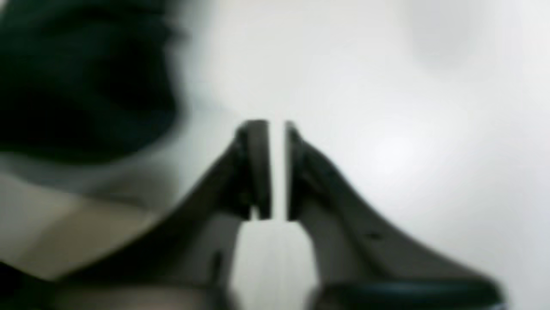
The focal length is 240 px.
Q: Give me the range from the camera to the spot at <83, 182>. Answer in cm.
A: 17.5 cm.
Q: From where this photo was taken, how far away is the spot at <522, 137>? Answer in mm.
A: 235 mm.
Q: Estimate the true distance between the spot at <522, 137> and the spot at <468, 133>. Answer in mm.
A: 64 mm.
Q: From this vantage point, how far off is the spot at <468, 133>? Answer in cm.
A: 22.7 cm.
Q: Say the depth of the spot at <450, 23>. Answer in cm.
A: 24.6 cm.
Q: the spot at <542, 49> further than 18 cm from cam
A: Yes.
